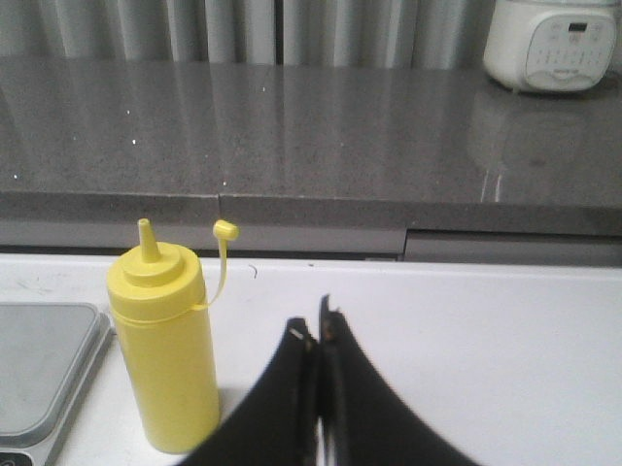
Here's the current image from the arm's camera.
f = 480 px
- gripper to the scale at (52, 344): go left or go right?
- Left.
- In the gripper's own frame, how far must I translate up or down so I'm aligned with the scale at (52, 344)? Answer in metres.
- Down 0.179 m.
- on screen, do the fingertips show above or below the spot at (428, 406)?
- Above.
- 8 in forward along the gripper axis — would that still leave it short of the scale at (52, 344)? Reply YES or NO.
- YES.
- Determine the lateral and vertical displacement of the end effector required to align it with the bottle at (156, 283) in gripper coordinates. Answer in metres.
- Left 0.099 m and down 0.071 m.
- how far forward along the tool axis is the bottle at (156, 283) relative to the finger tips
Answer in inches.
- Approximately 6.6 in.
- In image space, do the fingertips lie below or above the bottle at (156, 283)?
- Below.
